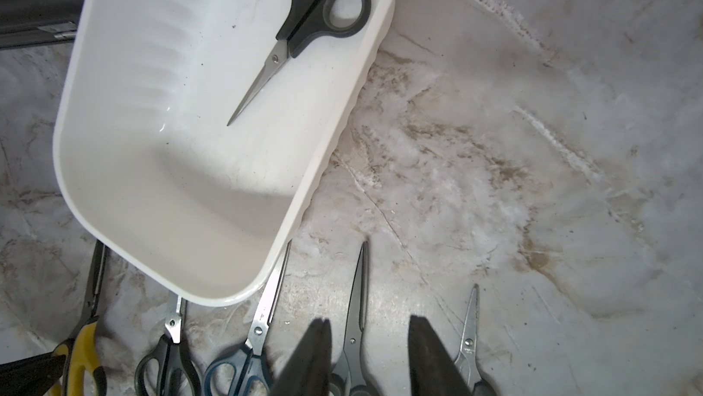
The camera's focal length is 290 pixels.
Relative to where the jaws point in the wrist view, the scissors at (309,23) are 8.1 centimeters up.
The remaining forward travel before the fingers are even with the shallow white plastic tub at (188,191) is 15.1 centimeters.
Compared with the fingertips, the scissors at (309,23) sit off to the side by 4.5 centimeters to the left.
Ignoring sideways offset, the scissors at (309,23) are ahead of the fingertips along the gripper's axis by 15.9 centimeters.
With the gripper as reference, the shallow white plastic tub sits to the left.
